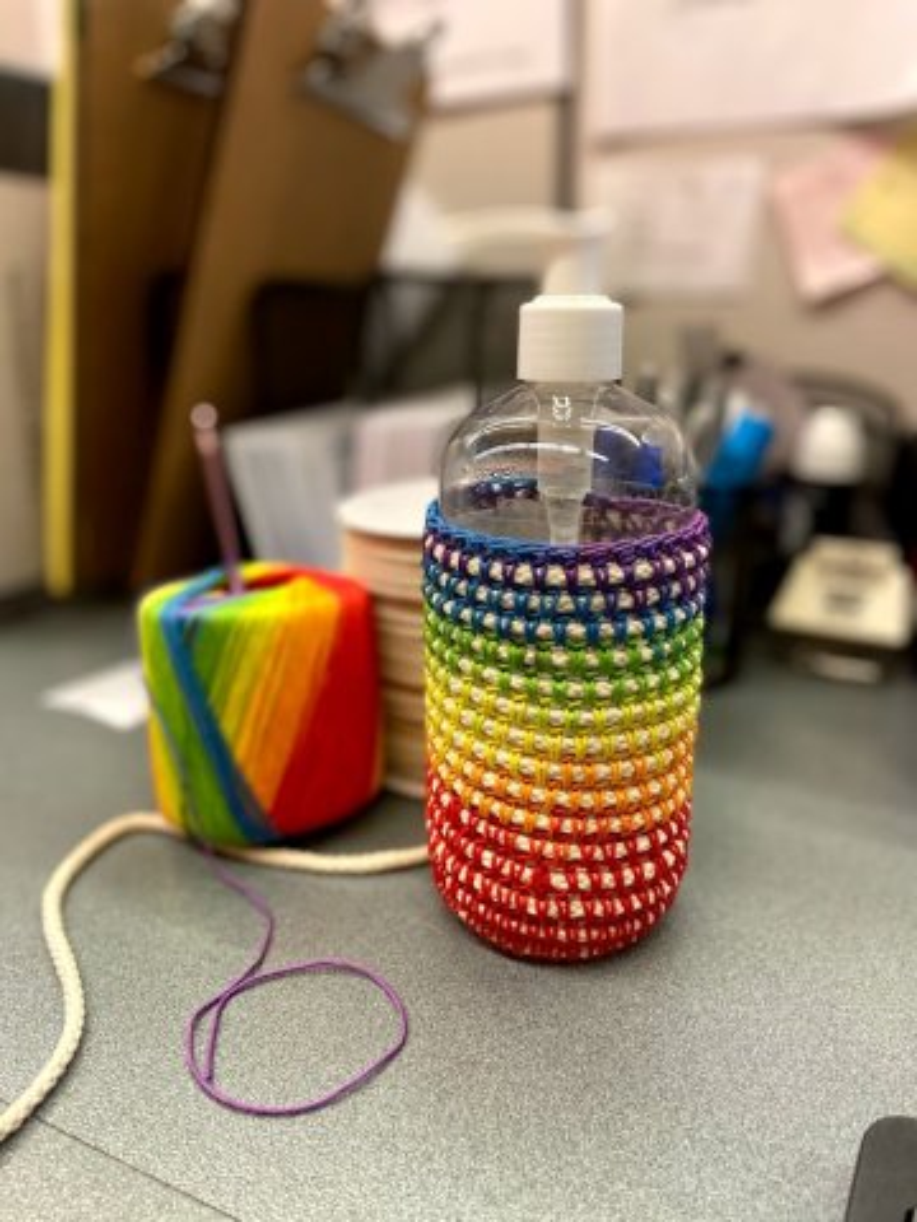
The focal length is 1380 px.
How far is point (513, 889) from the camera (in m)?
0.416
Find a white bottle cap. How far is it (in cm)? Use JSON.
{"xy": [571, 339], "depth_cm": 39.8}
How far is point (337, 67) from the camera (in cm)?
71.2
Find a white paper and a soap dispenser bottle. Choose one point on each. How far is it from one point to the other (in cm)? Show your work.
White paper: pixel (681, 225), depth ≈ 82.0 cm
Soap dispenser bottle: pixel (561, 642), depth ≈ 39.4 cm
Offset in the image plane ≈ 26.0 cm
Depth offset = 82.0 - 39.4 = 42.6 cm
Straight-line distance = √(offset in the image plane² + depth offset²) = √(26.0² + 42.6²) = 49.9 cm
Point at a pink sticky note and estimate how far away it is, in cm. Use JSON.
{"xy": [824, 215], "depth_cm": 76.7}
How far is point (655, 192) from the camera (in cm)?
82.7
